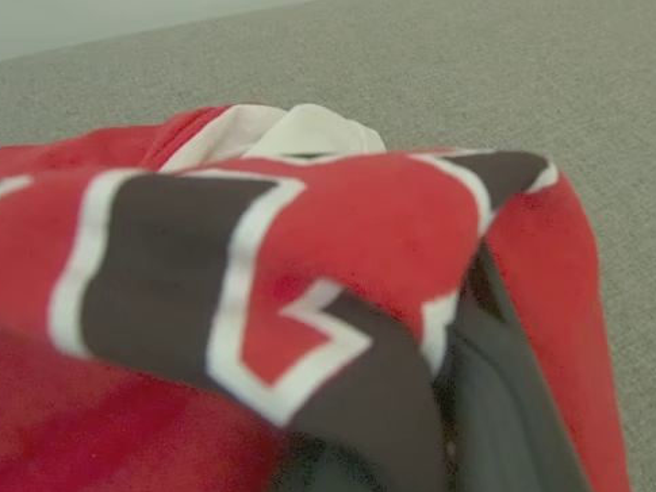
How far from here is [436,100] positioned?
1.046ft

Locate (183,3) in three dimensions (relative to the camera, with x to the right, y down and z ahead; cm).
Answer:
(-10.4, -17.7, 49.2)

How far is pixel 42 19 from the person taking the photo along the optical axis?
0.474 meters

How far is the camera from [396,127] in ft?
0.996

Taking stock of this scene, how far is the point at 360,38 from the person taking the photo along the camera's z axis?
14.00 inches

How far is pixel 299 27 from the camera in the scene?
0.362 meters

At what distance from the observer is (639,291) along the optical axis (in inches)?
9.69

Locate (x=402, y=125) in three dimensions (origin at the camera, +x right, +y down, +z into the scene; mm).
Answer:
(35, -56, 305)

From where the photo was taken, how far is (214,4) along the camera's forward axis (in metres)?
0.499

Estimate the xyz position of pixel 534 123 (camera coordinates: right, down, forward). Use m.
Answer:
(0.098, -0.058, 0.308)

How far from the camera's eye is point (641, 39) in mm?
356

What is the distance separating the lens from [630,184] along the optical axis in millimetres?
283
